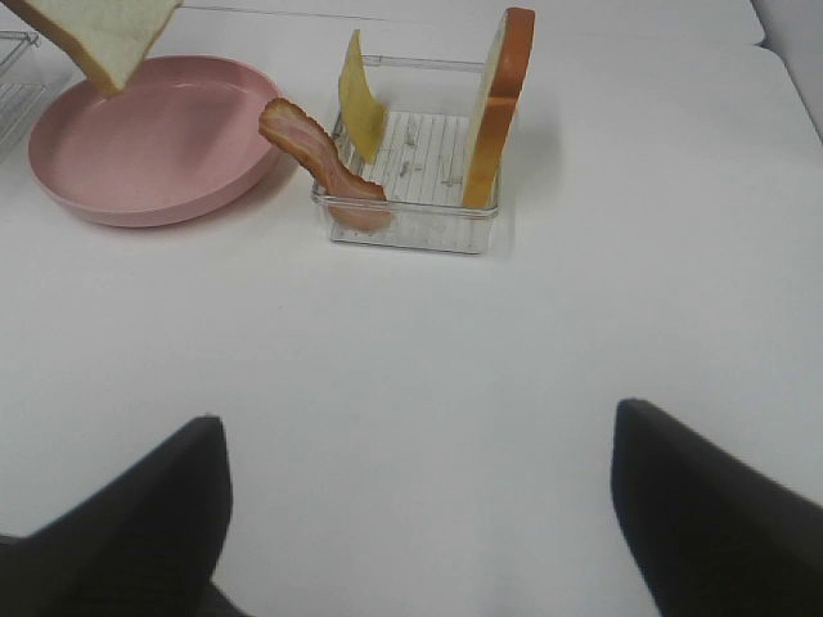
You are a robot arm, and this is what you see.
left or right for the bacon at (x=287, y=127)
Left
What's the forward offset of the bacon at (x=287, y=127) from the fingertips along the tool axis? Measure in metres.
Around 0.355 m
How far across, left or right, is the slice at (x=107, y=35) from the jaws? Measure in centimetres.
20.0 cm left
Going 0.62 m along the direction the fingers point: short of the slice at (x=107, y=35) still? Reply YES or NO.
NO
